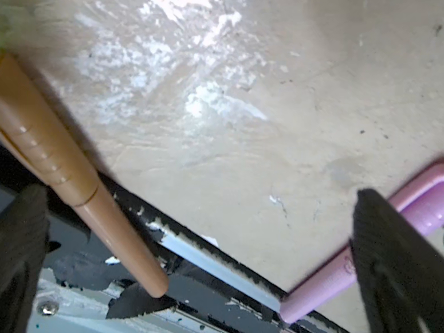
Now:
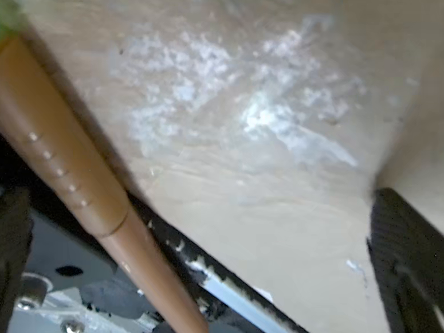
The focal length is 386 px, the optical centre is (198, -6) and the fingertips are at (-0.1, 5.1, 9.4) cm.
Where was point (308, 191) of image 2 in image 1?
[235, 144]
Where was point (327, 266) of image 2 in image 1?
[256, 205]
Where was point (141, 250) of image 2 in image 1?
[111, 216]
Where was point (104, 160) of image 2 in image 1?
[77, 144]
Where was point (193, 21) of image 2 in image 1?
[144, 27]
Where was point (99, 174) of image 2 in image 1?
[74, 156]
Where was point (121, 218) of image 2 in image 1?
[93, 190]
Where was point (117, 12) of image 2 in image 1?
[87, 26]
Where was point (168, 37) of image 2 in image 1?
[126, 41]
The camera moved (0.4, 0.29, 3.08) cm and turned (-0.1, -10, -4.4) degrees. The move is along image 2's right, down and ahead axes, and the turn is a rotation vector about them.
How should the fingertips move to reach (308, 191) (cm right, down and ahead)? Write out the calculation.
Same point in image 1: (235, 144)
Lens distortion: small
Corrected for the turn = (235, 144) rotated by (0.1, 10, 4.4) degrees = (293, 153)
Parallax in y = 153 - 191 = -38 px
Pixels from centre = 153 - (-6) = 159 px
Depth = (focal length * move down - pixels from centre * move ahead) / parallax = (386 * 0.29 - 159 * 3.08) / (-38) = (111.94 - 489.72) / (-38) = -377.78 / (-38) = 9.9 cm
Right of the camera: about 2.8 cm
Down from the camera: about 4.7 cm
From the fingertips = (right, down, depth) - fingertips = (2.8, 4.7, 9.9) - (-0.1, 5.1, 9.4) = (2.9, -0.4, 0.5) cm
Between the fingers? maybe
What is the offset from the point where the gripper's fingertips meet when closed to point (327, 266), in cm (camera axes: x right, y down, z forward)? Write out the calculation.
Same point in image 1: (256, 205)
Lens distortion: small
Corrected for the turn = (256, 205) rotated by (0.1, 10, 4.4) degrees = (310, 219)
Parallax in y = 219 - 266 = -47 px
Pixels from centre = 219 - (-6) = 225 px
Depth = (focal length * move down - pixels from centre * move ahead) / parallax = (386 * 0.29 - 225 * 3.08) / (-47) = (111.94 - 693) / (-47) = -581.06 / (-47) = 12.4 cm
Right of the camera: about 4.2 cm
Down from the camera: about 8.2 cm
From the fingertips = (right, down, depth) - fingertips = (4.2, 8.2, 12.4) - (-0.1, 5.1, 9.4) = (4.3, 3.1, 3.0) cm
Between the fingers? no
